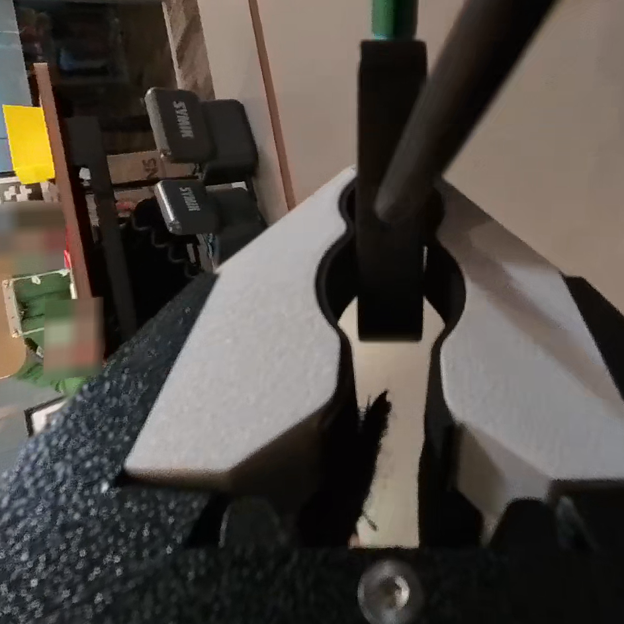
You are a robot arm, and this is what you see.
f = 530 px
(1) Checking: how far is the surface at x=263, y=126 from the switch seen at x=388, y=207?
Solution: 41.8 cm.
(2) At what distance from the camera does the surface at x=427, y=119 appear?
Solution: 6.1 cm.
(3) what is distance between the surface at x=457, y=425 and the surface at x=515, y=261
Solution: 3.8 cm.
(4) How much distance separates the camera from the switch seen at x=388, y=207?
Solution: 8.6 cm.
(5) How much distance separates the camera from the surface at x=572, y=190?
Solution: 18.7 cm.
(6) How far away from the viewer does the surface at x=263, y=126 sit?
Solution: 47.2 cm.
